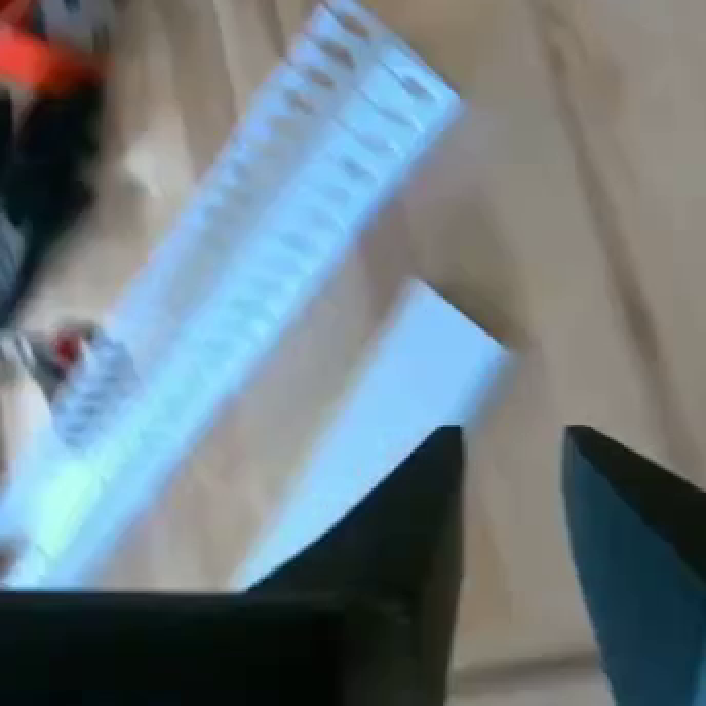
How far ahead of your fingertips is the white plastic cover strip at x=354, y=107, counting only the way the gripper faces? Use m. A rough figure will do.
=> Around 0.19 m forward.
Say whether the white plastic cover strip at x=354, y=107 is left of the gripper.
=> yes
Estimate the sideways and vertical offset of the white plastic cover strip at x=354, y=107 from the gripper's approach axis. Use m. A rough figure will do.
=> The gripper should go 0.05 m left and 0.05 m up.
